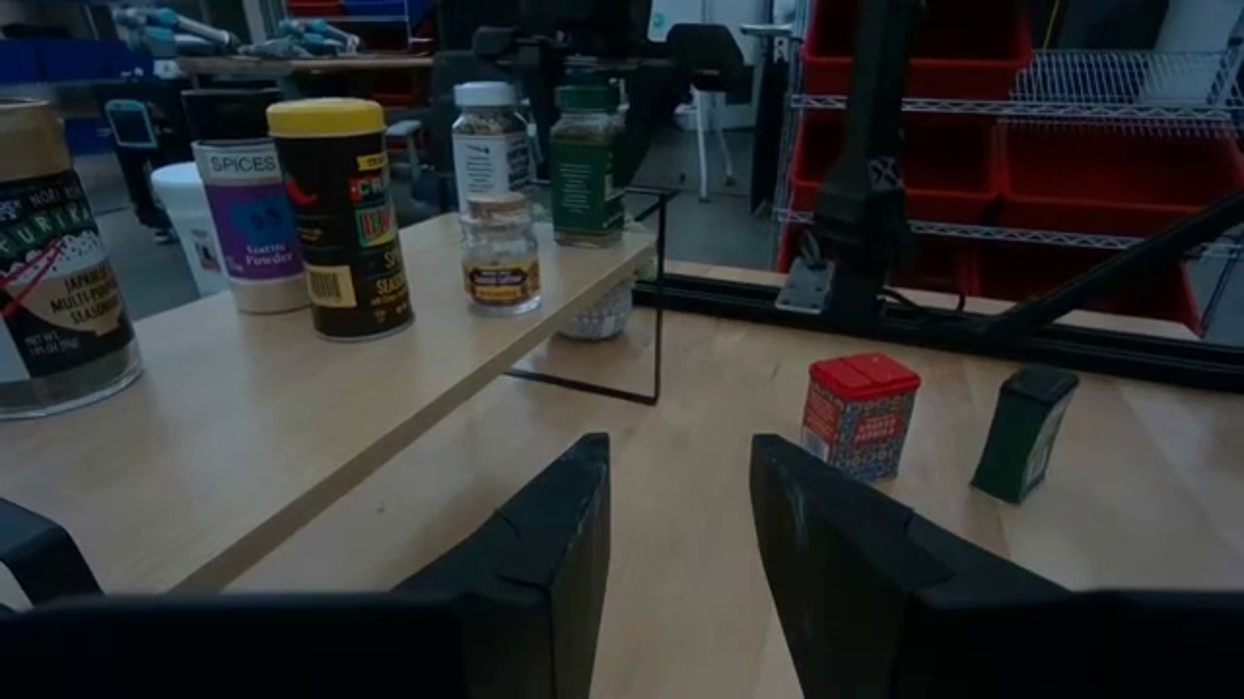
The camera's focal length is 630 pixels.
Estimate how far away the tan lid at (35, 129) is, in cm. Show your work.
True size ≈ 2.6 cm
Edge pixels: (35, 101), (35, 175)
Apparent size = 175 − 101 = 74 px
Depth = focal length × true size / apparent size = 630 × 2.6 / 74 = 22.1 cm
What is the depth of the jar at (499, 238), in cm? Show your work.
True size ≈ 6.2 cm
Edge pixels: (498, 195), (503, 315)
Apparent size = √((503 − 498)² + (315 − 195)²) = 120 px
Depth = focal length × true size / apparent size = 630 × 6.2 / 120 = 32.5 cm
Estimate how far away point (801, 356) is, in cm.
62.9
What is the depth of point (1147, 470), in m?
0.459
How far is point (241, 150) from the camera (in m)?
0.299
